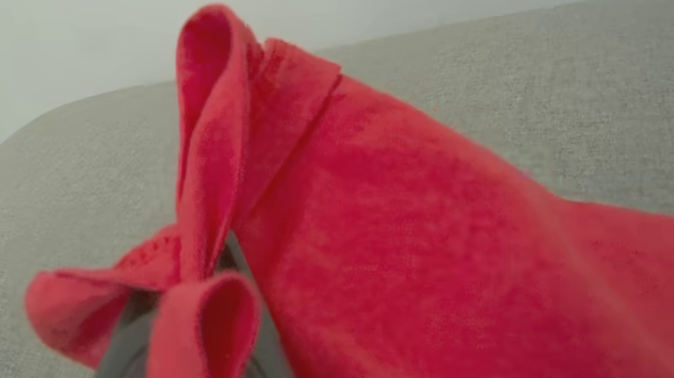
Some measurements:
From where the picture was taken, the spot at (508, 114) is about 26 cm away.
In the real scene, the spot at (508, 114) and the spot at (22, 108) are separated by 84 cm, point to point.
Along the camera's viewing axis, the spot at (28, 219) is 37 cm out.
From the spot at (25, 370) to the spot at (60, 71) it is 64 cm.
